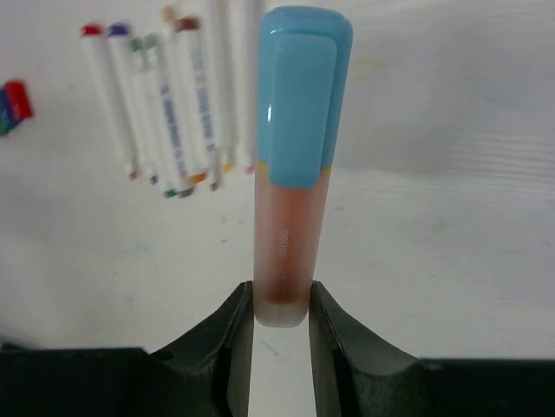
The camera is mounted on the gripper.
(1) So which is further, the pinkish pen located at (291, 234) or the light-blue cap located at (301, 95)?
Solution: I'd go with the pinkish pen.
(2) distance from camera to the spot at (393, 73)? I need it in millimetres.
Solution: It's roughly 178 millimetres from the lens.
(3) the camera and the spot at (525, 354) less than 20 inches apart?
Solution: yes
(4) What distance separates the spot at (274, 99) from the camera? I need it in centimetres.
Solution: About 8.6 centimetres from the camera.
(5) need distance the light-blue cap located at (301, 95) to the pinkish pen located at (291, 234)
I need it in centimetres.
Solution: About 4.6 centimetres.
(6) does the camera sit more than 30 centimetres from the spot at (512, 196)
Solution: no
